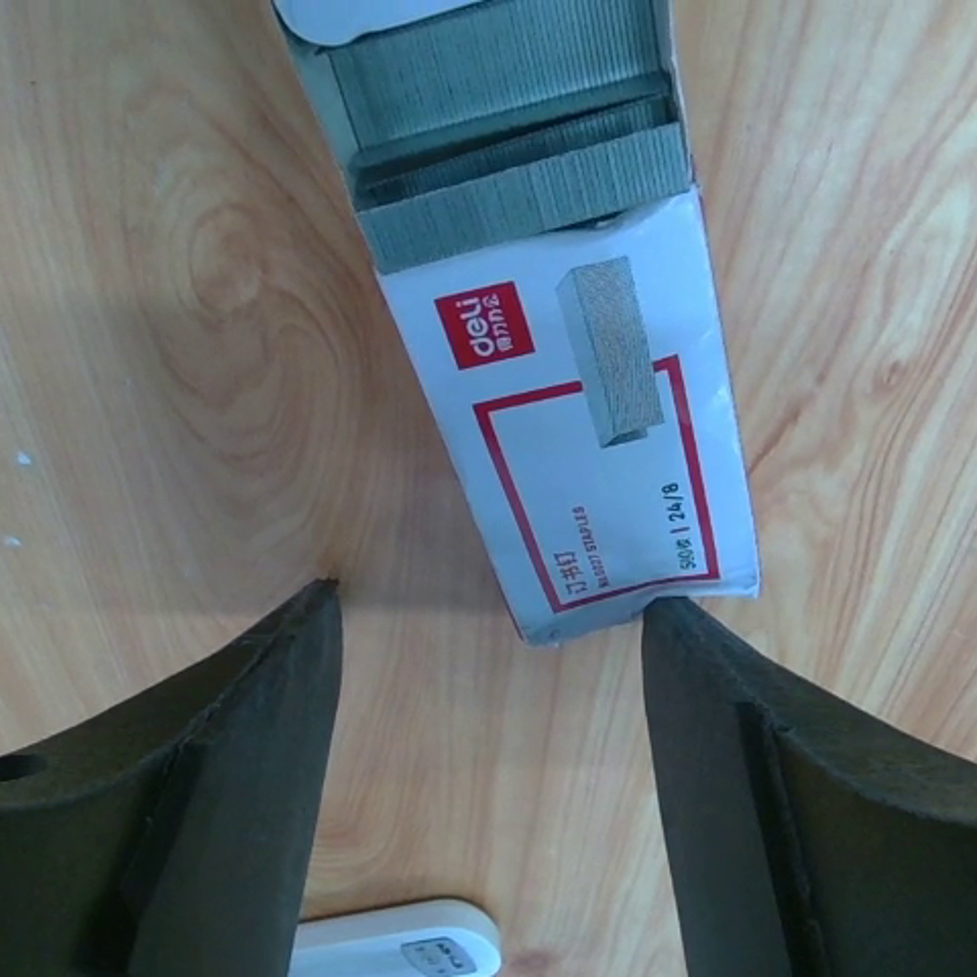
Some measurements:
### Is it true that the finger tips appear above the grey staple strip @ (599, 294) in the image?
No.

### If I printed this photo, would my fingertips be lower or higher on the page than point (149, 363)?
The fingertips are lower in the photo.

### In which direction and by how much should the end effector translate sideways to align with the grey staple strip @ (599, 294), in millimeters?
Close to 13 mm to the right.

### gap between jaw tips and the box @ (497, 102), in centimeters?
The box @ (497, 102) is 8.3 cm away.

